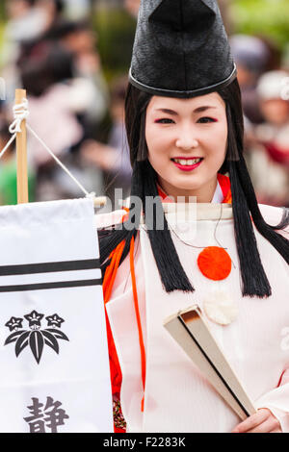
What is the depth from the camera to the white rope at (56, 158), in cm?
368.5
